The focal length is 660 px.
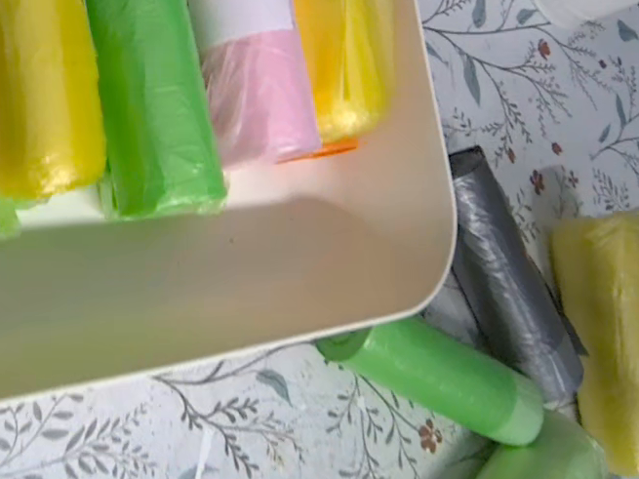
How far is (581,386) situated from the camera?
1.773ft

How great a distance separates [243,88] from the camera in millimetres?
265

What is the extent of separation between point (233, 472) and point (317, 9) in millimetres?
212

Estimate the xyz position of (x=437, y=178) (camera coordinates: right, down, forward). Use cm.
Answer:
(5.1, -2.9, 35.7)

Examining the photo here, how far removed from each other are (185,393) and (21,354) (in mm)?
107

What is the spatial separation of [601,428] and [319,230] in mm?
255

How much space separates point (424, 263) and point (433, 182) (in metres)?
0.038

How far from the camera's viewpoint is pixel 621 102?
2.168 ft

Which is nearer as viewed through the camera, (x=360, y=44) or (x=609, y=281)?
(x=360, y=44)

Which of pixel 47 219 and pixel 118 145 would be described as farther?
pixel 47 219

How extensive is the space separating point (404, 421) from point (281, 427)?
0.303ft

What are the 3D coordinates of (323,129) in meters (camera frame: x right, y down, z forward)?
(0.000, -0.046, 0.306)

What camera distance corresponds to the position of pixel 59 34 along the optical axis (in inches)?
7.95

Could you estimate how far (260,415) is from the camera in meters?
0.360

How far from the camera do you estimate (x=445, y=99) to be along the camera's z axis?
1.637 ft

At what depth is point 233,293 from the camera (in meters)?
0.327

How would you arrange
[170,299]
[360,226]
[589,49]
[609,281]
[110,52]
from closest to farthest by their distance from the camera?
[110,52] < [170,299] < [360,226] < [609,281] < [589,49]

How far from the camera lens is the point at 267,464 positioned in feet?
1.180

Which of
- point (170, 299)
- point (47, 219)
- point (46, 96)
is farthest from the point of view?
point (170, 299)

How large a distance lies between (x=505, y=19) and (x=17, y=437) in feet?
1.503

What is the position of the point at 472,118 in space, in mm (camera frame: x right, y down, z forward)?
(97, -81, 518)

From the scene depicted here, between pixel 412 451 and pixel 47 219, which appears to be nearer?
pixel 47 219

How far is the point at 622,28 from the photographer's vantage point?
2.240 feet
